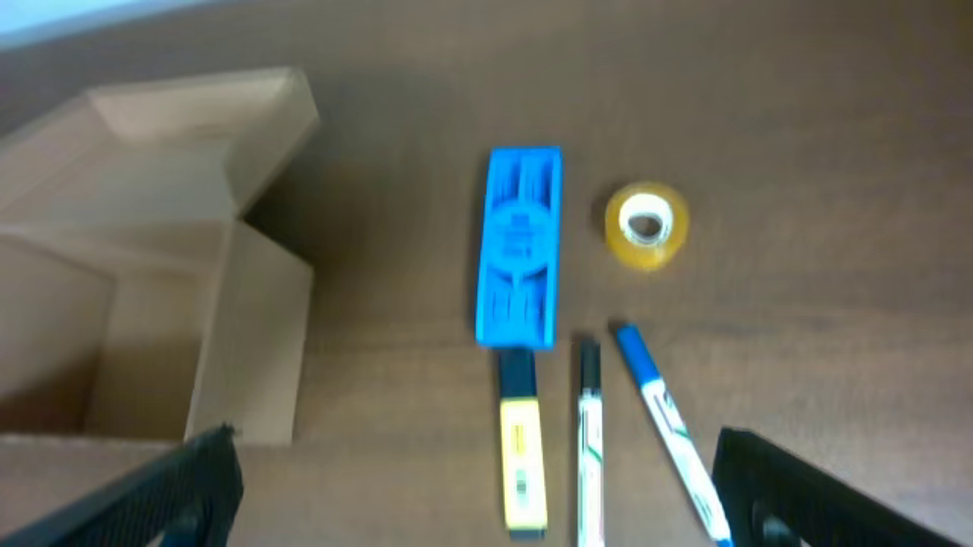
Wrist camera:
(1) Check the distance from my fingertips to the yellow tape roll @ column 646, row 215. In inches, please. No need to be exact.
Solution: approx 11 in
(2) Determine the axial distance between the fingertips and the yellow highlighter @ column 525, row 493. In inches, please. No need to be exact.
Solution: Around 6 in forward.
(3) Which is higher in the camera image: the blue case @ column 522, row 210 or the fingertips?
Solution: In the camera image, the blue case @ column 522, row 210 appears higher than the fingertips.
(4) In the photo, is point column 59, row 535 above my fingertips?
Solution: No.
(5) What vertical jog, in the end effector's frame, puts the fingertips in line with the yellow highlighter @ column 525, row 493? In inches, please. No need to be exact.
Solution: Go 7 in down.
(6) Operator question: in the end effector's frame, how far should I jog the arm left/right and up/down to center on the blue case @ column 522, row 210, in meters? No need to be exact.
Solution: Shift 0.03 m right and 0.03 m down.
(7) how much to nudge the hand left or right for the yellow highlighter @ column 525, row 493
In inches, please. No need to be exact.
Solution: Approximately 1 in right.
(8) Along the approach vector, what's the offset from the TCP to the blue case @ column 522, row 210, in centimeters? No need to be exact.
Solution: I'd say 26 cm.
